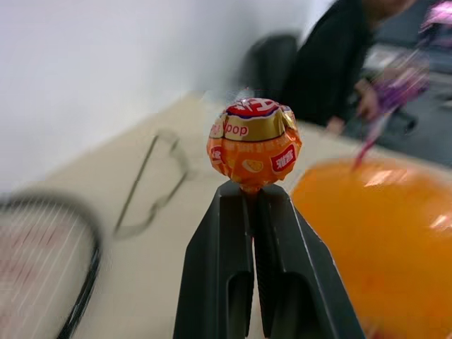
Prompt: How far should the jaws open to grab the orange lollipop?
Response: 2.6 cm.

